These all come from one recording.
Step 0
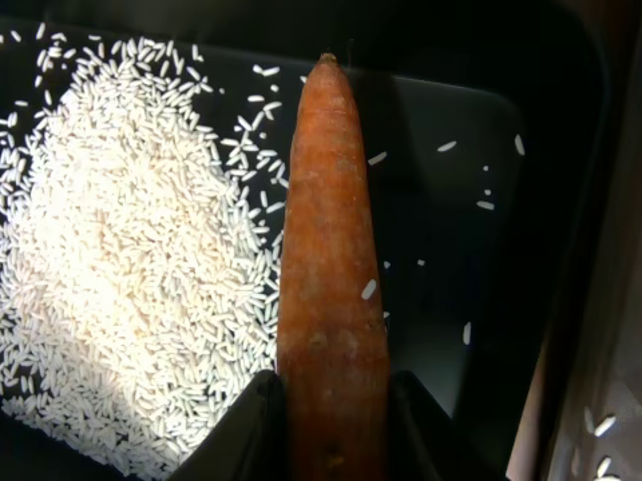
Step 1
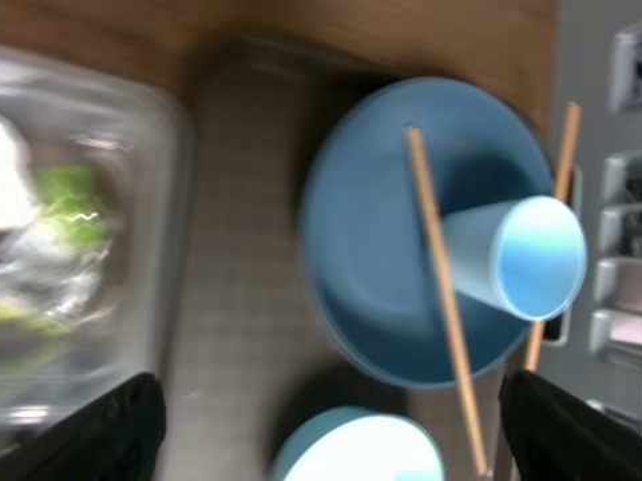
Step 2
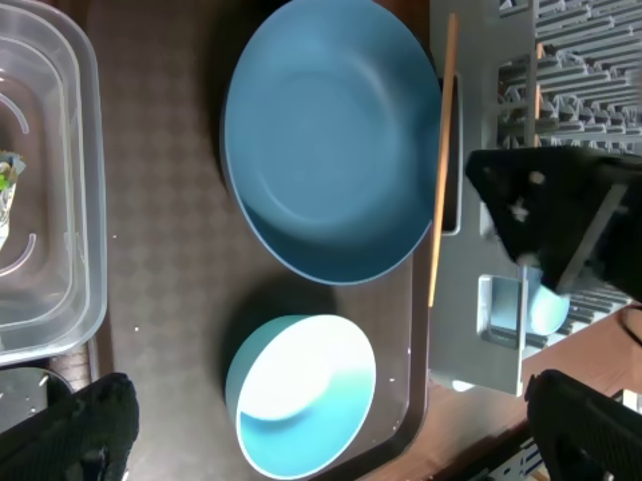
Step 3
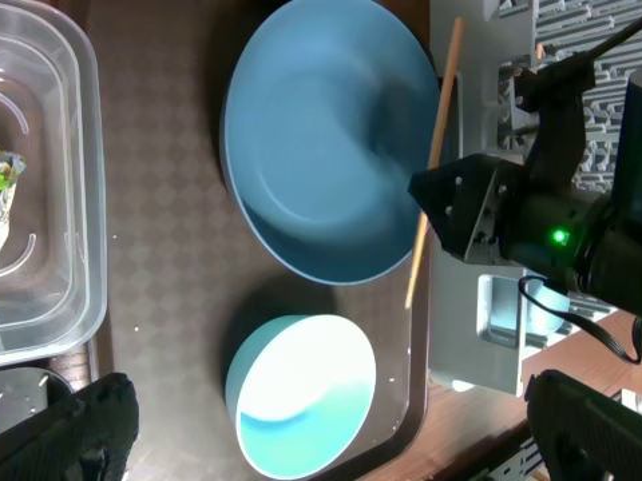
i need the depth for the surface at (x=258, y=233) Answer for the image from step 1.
11.3 inches.
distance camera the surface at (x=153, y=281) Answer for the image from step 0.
6.6 inches.
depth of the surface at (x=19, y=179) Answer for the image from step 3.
9.2 inches.
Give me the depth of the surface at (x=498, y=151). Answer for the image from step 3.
14.9 inches.
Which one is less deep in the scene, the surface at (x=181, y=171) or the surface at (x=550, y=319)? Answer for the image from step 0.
The surface at (x=550, y=319).
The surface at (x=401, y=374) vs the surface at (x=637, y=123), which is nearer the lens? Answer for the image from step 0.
The surface at (x=401, y=374).
